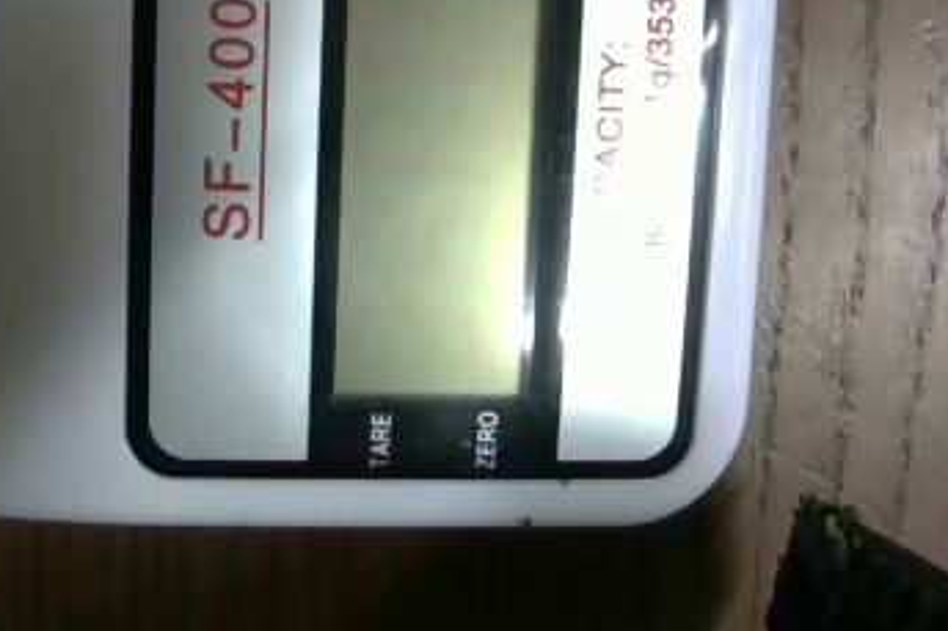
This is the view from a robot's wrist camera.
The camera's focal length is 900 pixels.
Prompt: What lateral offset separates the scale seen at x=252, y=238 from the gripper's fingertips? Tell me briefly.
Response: About 1.0 centimetres left.

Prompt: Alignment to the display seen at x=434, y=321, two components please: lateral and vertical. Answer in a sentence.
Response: Adjust 0.8 centimetres right and 2.7 centimetres up.

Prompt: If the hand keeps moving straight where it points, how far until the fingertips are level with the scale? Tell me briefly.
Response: Close to 0.8 centimetres.

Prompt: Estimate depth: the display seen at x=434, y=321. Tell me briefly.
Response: 8.8 centimetres or so.

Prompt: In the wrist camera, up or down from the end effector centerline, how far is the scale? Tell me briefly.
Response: Looks like 3.5 centimetres up.

